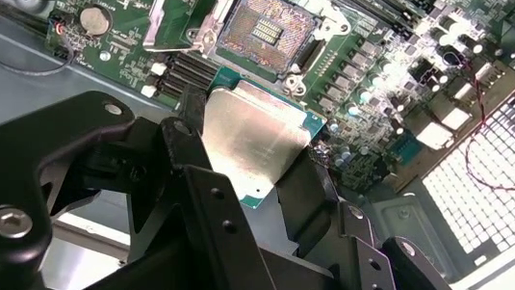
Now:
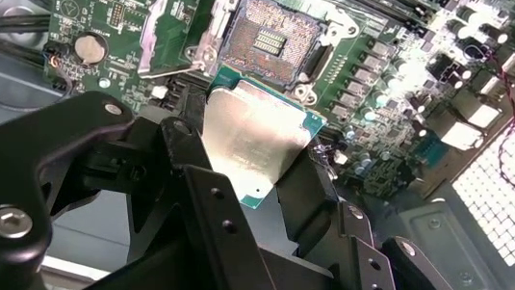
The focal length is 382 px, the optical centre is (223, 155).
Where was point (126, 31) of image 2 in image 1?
[132, 7]
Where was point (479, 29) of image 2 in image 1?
[458, 38]
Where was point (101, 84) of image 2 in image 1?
[101, 56]
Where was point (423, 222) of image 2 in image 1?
[393, 212]
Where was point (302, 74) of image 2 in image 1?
[295, 65]
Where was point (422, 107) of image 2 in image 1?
[401, 106]
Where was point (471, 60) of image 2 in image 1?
[448, 66]
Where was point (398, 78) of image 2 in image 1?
[381, 77]
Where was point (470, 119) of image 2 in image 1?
[443, 121]
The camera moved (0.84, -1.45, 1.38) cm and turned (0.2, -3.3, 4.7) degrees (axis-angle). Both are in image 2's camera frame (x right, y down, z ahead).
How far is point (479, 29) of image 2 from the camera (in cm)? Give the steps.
Match in image 1: (458, 38)
Lens distortion: small
With the camera's turn undone = (458, 38) rotated by (-0.2, 3.3, -4.7) degrees = (478, 15)
Shift in y = 15 - 29 = -14 px
Pixels from centre = 15 - 155 = -140 px
Depth = (focal length × move down - pixels from centre × move ahead) / shift = (382 × (-1.45) - (-140) × 1.38) / (-14) = (-553.9 - (-193.2)) / (-14) = -360.7 / (-14) = 25.8 cm
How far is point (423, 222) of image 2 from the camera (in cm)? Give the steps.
Match in image 1: (393, 212)
Lens distortion: small
With the camera's turn undone = (393, 212) rotated by (-0.2, 3.3, -4.7) degrees = (424, 200)
Shift in y = 200 - 222 = -22 px
Pixels from centre = 200 - 155 = 45 px
Depth = (focal length × move down - pixels from centre × move ahead) / shift = (382 × (-1.45) - 45 × 1.38) / (-22) = (-553.9 - 62.1) / (-22) = -616 / (-22) = 28.0 cm
